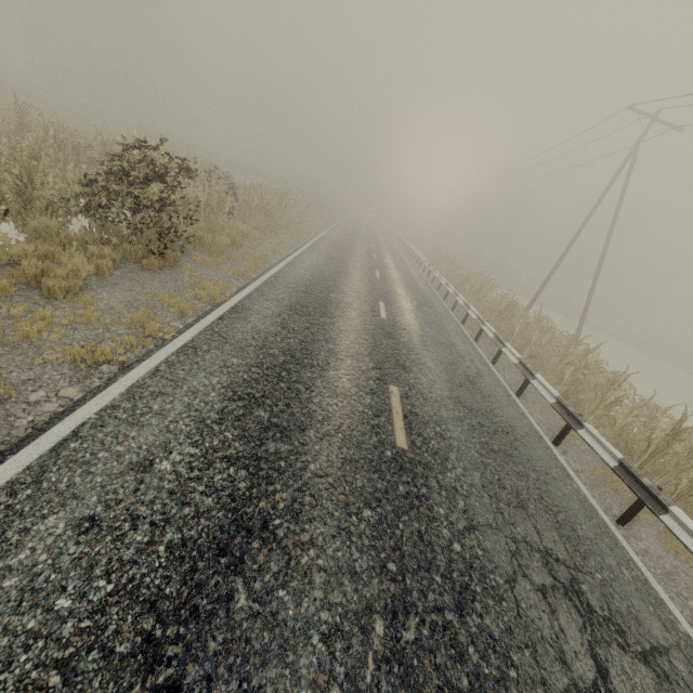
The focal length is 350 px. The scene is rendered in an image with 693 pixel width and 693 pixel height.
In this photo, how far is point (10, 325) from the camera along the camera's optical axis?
4520 millimetres

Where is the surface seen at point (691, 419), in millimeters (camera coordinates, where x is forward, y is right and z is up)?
(19031, 18942, -4014)

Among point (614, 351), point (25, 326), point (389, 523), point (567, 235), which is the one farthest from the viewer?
point (567, 235)

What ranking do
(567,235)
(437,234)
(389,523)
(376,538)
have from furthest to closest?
(437,234), (567,235), (389,523), (376,538)

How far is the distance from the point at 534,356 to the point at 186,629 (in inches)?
567

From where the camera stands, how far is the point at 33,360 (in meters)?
4.14

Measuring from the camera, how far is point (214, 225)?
1115 cm

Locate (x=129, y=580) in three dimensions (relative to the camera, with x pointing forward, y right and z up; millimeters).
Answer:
(2402, -1505, -1625)

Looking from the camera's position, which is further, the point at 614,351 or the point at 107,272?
the point at 614,351

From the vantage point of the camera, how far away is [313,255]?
49.6 feet

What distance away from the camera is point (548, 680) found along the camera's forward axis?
2834 mm

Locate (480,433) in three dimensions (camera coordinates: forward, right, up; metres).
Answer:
(6.21, 2.40, -1.56)

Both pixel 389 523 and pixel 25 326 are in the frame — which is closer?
pixel 389 523

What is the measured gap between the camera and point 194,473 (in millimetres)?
3336

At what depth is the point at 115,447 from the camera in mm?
3309

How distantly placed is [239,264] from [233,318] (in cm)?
429

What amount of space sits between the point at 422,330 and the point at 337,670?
29.9ft

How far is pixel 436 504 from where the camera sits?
4.15 metres

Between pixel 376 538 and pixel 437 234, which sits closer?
pixel 376 538

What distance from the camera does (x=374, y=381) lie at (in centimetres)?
638

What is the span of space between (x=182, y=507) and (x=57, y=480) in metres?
1.01

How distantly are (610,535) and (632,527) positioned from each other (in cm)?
125

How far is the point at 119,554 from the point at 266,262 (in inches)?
409
